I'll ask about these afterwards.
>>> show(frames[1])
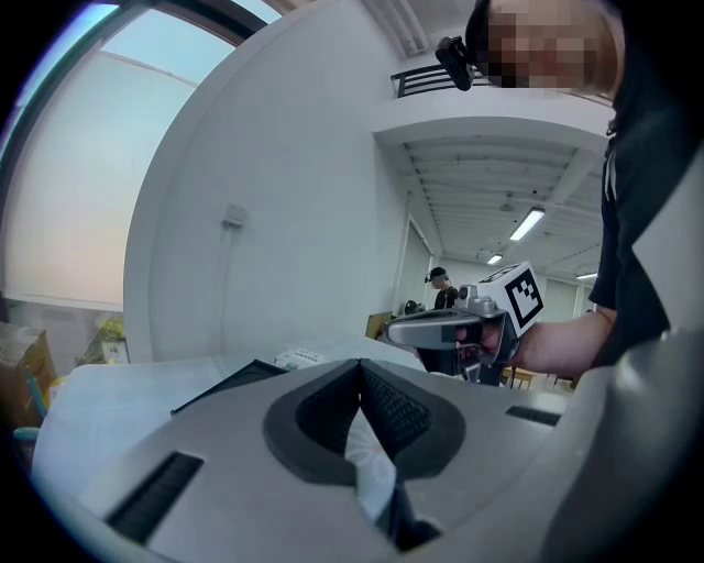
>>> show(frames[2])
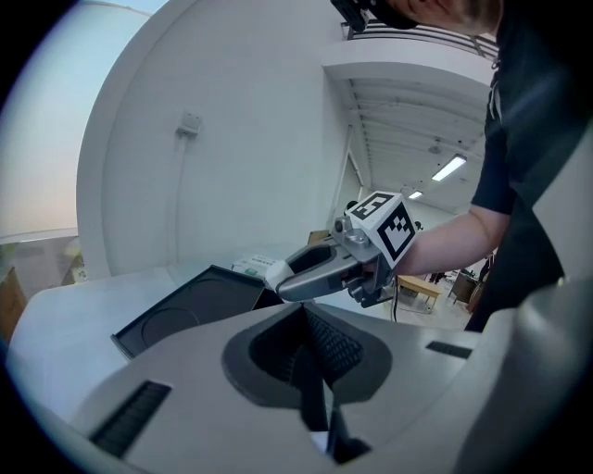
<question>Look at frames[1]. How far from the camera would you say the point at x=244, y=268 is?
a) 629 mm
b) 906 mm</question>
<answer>a)</answer>
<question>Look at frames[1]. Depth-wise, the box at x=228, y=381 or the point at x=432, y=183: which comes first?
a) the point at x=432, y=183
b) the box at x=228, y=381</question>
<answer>b)</answer>
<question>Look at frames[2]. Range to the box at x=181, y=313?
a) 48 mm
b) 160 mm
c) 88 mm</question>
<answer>b)</answer>
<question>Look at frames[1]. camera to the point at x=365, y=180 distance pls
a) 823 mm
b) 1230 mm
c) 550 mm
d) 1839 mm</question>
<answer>b)</answer>
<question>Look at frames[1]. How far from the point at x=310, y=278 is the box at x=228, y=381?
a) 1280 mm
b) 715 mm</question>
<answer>b)</answer>
